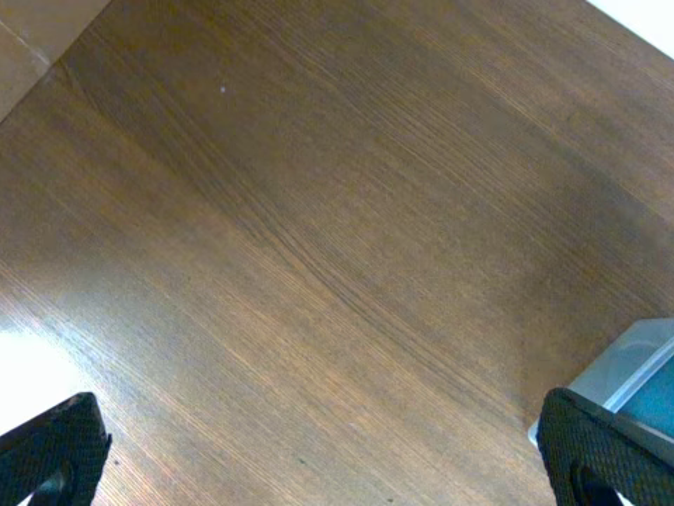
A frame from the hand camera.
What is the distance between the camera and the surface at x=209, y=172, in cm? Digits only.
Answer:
46.9
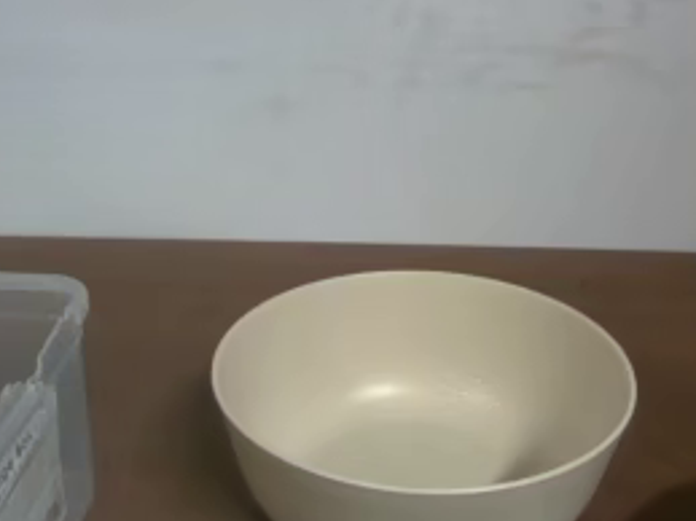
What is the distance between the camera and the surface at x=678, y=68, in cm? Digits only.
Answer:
58.3
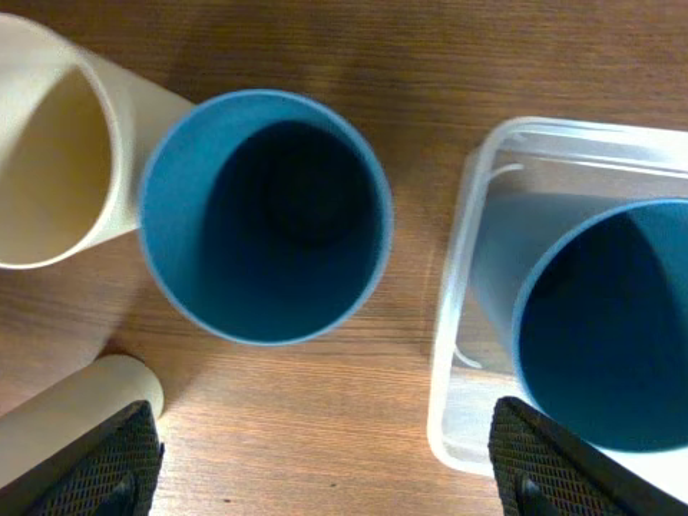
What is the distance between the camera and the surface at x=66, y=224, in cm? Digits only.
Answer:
22.1
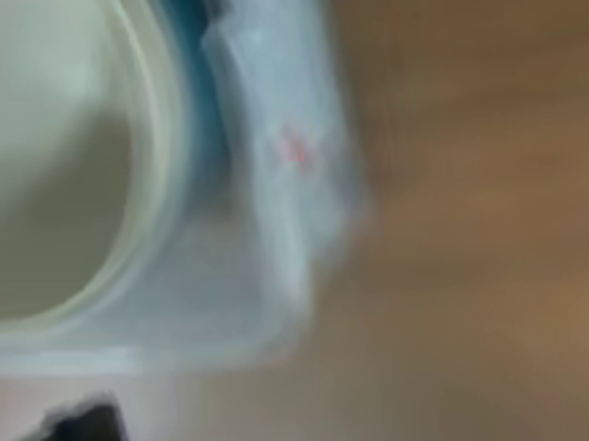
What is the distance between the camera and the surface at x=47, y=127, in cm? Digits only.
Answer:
39.2
